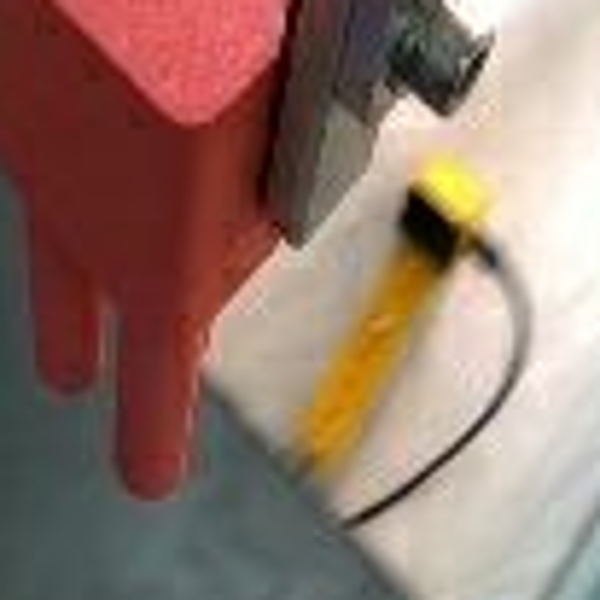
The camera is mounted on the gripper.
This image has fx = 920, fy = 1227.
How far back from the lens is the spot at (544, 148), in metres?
0.655 metres

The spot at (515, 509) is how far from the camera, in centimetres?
66.0 centimetres

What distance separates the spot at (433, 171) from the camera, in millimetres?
600 millimetres

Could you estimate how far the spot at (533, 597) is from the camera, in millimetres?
656 millimetres

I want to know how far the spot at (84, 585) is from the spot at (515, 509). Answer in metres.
0.296 metres

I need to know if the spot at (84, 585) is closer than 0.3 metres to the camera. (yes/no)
No

